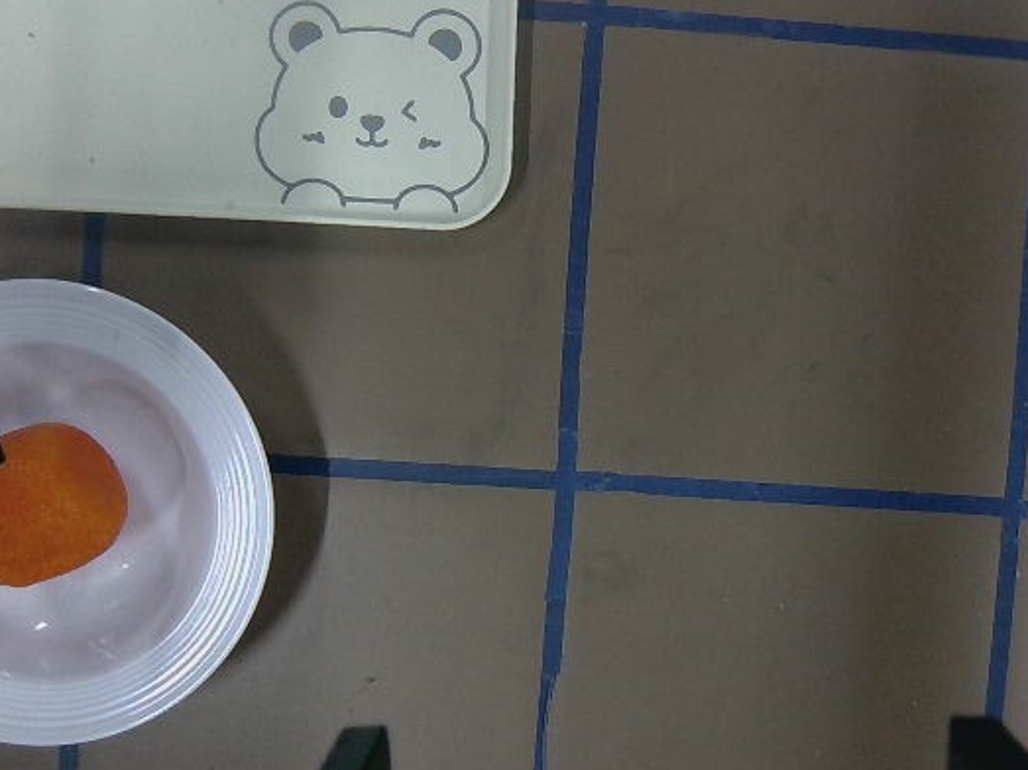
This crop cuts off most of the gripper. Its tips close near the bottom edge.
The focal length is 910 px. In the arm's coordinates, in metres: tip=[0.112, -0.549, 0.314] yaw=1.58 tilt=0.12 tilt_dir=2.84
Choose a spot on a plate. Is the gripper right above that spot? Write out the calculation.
Plate: pixel (227, 529)
Where the gripper would land: (600, 533)
Gap right in the image ≈ -0.185 m
Gap up in the image ≈ 0.009 m
Image right, in the arm's axes = (cos(yaw), sin(yaw)) = (cos(1.58), sin(1.58)) = (-0.009, 1.000)
Image up, in the arm's axes = (-sin(yaw), cos(yaw)) = (-1.000, -0.009)
Move = gap right * image right + gap up * image up = -0.185 * (-0.009, 1.000) + 0.009 * (-1.000, -0.009) = (-0.007, -0.185) m
Target = tip + move = (0.112, -0.549) + (-0.007, -0.185) = (0.105, -0.734) m
Length of the move = sqrt((-0.007)^2 + (-0.185)^2) = 0.185 m
Lined up (within 0.02 m)? 0.185 >= 0.02, so no
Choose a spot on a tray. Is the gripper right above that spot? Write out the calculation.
Tray: pixel (219, 57)
Where the gripper would land: (600, 533)
Gap right in the image ≈ -0.190 m
Gap up in the image ≈ 0.246 m
Image right, in the arm's axes = (cos(yaw), sin(yaw)) = (cos(1.58), sin(1.58)) = (-0.009, 1.000)
Image up, in the arm's axes = (-sin(yaw), cos(yaw)) = (-1.000, -0.009)
Move = gap right * image right + gap up * image up = -0.190 * (-0.009, 1.000) + 0.246 * (-1.000, -0.009) = (-0.244, -0.192) m
Target = tip + move = (0.112, -0.549) + (-0.244, -0.192) = (-0.132, -0.741) m
Length of the move = sqrt((-0.244)^2 + (-0.192)^2) = 0.310 m
Lined up (within 0.02 m)? 0.310 >= 0.02, so no
